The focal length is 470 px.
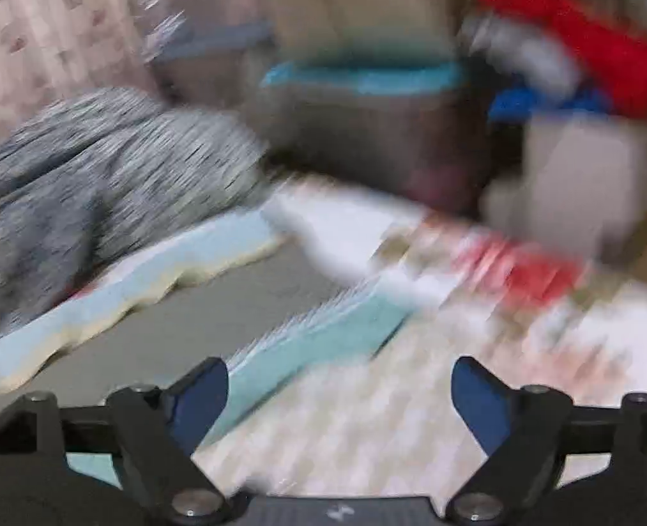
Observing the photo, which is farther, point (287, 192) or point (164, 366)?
point (287, 192)

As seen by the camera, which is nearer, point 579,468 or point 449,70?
point 579,468

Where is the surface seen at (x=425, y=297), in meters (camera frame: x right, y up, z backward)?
(0.085, -0.029, -0.392)

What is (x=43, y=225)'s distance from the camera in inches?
24.83

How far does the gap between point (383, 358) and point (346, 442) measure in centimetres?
7.6

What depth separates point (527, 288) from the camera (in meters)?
0.37

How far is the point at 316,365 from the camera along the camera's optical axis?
0.36m

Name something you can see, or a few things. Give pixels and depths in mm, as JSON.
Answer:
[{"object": "grey pillow", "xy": [93, 186], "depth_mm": 672}]

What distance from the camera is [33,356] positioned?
458mm

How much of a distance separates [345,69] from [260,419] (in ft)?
1.69

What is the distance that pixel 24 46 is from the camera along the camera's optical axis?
3.343 ft

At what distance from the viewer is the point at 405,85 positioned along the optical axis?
54.3cm

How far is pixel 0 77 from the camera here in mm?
1011

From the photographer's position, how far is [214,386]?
11.7cm

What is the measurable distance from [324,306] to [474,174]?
12.42 inches

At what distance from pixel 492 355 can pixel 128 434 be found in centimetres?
29.1

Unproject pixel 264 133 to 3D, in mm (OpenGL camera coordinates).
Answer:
(-102, 223, -797)

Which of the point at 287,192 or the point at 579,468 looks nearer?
the point at 579,468
